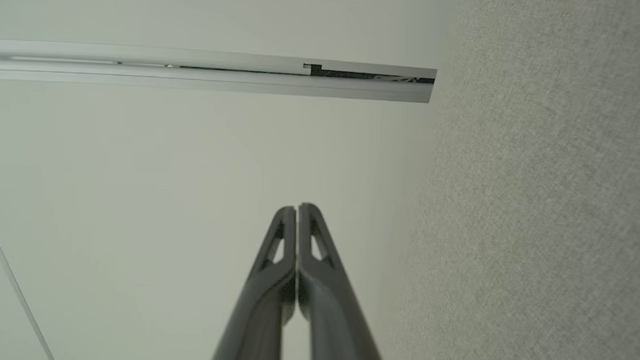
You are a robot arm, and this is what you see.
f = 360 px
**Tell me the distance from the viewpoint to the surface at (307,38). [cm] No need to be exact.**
65 centimetres.

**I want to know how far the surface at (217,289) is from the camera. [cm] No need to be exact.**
The depth is 90 centimetres.

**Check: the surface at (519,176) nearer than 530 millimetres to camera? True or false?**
True

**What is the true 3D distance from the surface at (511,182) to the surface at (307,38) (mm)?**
That's roughly 513 millimetres.

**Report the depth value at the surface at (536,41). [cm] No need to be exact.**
Its depth is about 21 centimetres.

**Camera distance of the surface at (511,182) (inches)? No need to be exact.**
That's 9 inches.

